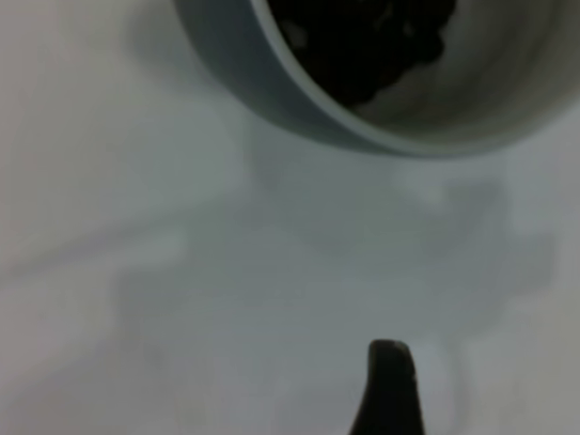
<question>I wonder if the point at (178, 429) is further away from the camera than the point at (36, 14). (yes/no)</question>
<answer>yes</answer>
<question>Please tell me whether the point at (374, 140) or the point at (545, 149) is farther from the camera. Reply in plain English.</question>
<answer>Depth comparison of the point at (374, 140) and the point at (545, 149): the farther is the point at (545, 149).</answer>
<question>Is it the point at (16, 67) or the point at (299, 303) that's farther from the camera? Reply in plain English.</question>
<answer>Of the point at (16, 67) and the point at (299, 303), the one sitting further away is the point at (299, 303).</answer>
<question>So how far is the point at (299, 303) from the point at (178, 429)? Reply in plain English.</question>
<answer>The point at (299, 303) and the point at (178, 429) are 6.4 cm apart.</answer>
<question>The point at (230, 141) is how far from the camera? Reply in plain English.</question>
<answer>The depth of the point at (230, 141) is 21.8 cm.</answer>
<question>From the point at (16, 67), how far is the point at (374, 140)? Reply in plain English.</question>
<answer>The vector from the point at (16, 67) to the point at (374, 140) has a length of 11.8 cm.</answer>
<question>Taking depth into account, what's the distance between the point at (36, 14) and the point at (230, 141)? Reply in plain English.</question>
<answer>Between the point at (36, 14) and the point at (230, 141), the distance is 6.9 cm.</answer>
